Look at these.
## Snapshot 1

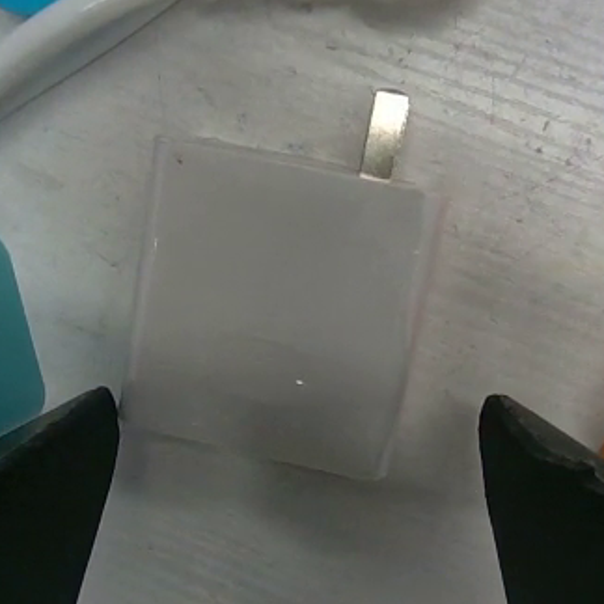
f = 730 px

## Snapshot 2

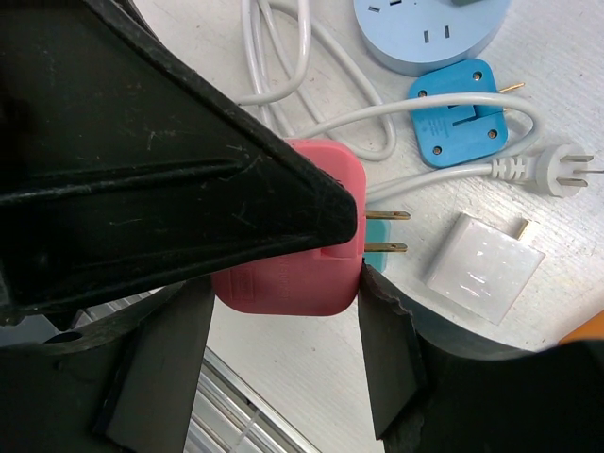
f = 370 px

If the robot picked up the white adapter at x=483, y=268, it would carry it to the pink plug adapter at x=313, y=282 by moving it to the left in the frame.
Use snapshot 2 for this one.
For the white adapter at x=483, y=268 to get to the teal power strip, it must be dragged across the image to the left.
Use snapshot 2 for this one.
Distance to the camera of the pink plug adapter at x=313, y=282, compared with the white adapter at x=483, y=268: closer.
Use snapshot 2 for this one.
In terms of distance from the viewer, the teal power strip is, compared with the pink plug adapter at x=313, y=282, farther.
